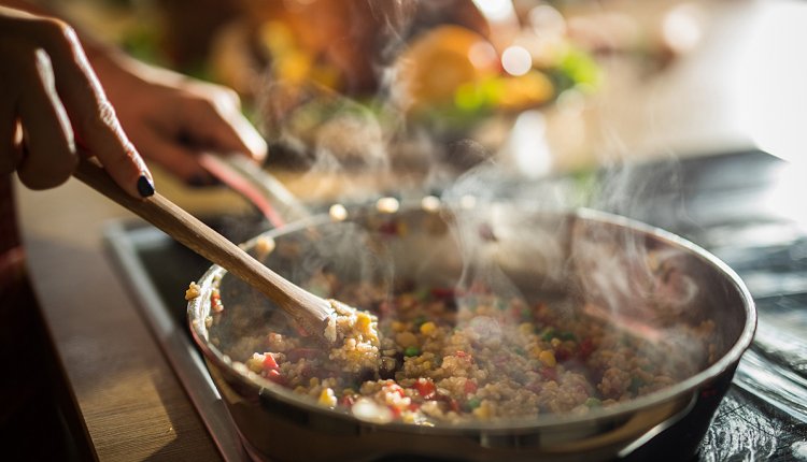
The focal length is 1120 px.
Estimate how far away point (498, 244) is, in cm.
72.0
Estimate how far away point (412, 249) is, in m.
0.725
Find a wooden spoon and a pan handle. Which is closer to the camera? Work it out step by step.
Wooden spoon: at (215, 249), depth: about 56.2 cm
Pan handle: at (256, 187), depth: about 72.3 cm
Compare the depths: 56.2 < 72.3
Answer: wooden spoon
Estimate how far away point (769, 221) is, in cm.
80.8
